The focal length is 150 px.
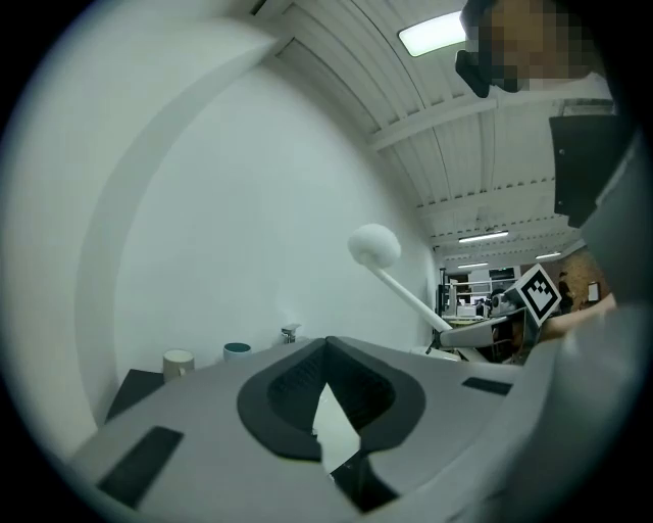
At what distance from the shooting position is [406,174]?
8.559 feet

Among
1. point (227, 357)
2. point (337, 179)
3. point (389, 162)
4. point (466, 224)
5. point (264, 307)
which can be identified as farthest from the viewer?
point (466, 224)

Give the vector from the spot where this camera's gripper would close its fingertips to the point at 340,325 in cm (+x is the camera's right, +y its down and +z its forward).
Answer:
(7.0, 35.8, 82.3)

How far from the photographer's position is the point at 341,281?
996 millimetres

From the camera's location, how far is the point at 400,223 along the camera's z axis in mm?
2172

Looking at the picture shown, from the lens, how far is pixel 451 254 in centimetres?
571.0

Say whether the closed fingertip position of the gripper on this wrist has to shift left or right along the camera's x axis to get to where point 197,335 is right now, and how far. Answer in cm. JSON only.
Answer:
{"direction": "left", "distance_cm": 45.8}

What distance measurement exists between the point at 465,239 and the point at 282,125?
6153mm

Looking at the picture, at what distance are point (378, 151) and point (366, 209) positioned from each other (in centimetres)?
148.2

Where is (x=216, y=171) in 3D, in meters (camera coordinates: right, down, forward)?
(-0.441, -0.356, 0.483)

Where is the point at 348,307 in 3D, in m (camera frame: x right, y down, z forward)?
(0.139, 0.322, 1.016)

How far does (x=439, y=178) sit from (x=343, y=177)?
272.0 centimetres

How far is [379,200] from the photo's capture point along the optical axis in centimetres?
167.0

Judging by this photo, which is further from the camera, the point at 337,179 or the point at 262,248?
the point at 337,179

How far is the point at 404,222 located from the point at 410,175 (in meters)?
1.14

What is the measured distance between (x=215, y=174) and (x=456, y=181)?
3970mm

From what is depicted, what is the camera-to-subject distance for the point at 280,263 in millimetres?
692

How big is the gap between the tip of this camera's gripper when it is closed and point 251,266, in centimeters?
57.5

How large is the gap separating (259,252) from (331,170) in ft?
2.82

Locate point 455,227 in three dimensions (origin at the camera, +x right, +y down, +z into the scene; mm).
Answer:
(4166, -1093, 4133)

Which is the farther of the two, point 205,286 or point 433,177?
point 433,177

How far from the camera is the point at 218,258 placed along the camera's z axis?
0.49 metres

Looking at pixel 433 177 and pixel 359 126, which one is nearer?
pixel 359 126

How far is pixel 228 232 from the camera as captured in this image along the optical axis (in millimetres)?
522

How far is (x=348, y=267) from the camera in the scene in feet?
3.52

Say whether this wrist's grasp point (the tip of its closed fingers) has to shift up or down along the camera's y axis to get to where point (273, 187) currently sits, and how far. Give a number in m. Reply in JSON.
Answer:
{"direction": "up", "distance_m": 0.416}

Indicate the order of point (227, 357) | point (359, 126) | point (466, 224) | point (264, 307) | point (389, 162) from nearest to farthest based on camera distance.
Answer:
1. point (227, 357)
2. point (264, 307)
3. point (359, 126)
4. point (389, 162)
5. point (466, 224)
